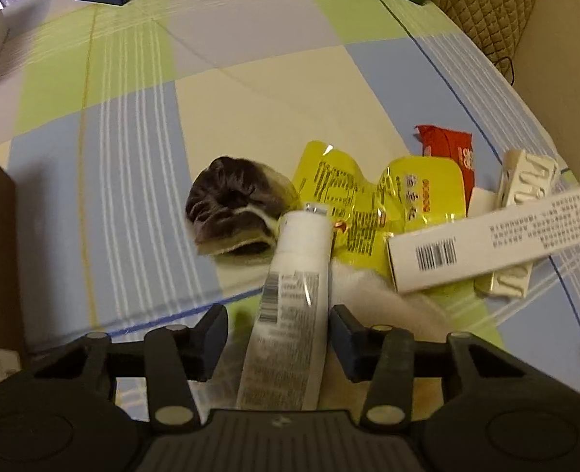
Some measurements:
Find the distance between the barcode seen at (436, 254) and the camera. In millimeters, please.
151 millimeters
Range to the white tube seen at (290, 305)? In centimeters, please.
16.7 centimeters
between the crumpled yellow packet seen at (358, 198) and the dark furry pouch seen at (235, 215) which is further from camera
The crumpled yellow packet
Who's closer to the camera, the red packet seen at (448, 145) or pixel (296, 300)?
Pixel (296, 300)
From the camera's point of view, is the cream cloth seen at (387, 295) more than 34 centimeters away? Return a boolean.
False
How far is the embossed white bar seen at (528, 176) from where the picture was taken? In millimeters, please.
169 millimeters
